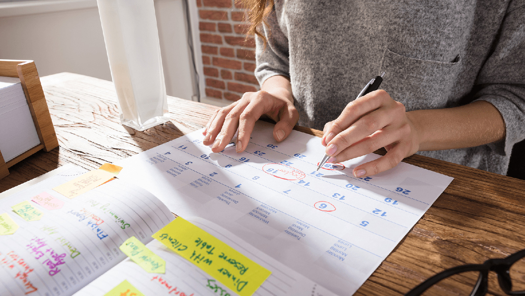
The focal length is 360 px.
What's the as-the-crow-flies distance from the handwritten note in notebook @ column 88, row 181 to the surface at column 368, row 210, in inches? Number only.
11.6
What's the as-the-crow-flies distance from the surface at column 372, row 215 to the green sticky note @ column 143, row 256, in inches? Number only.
8.2
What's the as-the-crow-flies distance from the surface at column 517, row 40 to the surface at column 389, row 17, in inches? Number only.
6.9
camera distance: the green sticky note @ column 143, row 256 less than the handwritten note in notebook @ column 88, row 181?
yes
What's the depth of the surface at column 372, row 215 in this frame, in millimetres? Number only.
340
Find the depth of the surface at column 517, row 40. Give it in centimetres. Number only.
48.8
